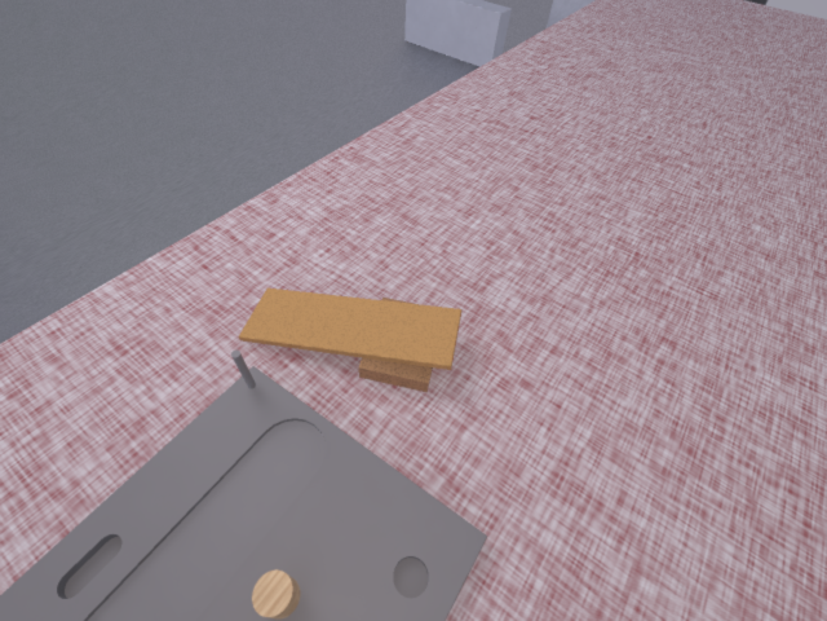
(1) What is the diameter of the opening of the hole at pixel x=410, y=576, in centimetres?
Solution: 1.8
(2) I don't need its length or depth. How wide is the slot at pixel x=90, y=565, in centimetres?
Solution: 1.3
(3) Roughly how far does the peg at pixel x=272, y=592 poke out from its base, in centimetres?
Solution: 2.2
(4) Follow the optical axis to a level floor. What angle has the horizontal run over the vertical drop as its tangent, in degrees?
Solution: 39
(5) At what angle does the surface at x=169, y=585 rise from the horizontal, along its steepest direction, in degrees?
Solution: 0
